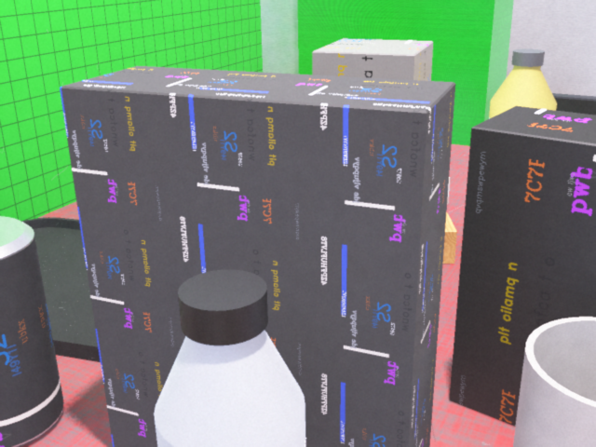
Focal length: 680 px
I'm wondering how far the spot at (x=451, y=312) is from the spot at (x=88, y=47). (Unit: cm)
49.4
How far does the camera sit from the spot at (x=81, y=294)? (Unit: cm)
55.4
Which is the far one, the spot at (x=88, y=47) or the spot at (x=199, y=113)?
spot at (x=88, y=47)
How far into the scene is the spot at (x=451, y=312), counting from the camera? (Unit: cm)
52.3
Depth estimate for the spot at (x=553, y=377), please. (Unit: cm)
32.5
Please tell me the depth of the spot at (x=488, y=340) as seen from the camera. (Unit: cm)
39.0
